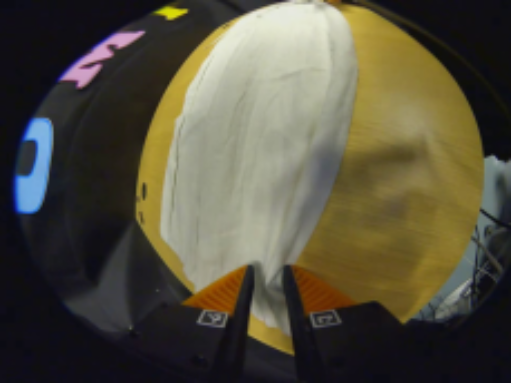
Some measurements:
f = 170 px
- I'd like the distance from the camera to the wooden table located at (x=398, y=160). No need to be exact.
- about 82 millimetres
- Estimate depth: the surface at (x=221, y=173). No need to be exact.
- about 188 millimetres
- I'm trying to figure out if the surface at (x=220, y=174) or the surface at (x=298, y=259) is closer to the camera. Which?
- the surface at (x=298, y=259)
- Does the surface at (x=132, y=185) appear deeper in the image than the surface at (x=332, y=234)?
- yes
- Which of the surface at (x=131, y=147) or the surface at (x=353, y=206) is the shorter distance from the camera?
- the surface at (x=353, y=206)
